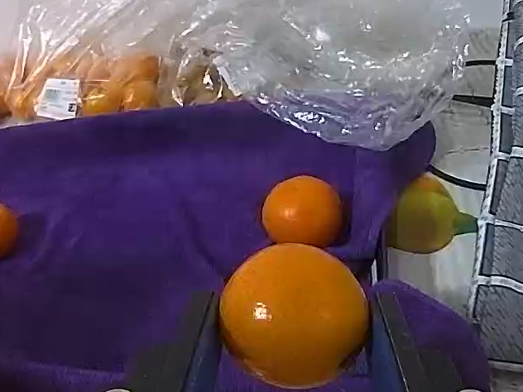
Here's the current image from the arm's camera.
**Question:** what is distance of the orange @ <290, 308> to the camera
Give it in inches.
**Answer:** 4.1 in

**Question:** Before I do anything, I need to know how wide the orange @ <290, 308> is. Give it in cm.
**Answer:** 3.2 cm

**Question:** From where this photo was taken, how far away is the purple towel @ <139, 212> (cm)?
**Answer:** 32.1 cm

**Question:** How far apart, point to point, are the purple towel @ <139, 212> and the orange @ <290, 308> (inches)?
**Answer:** 9.4 in

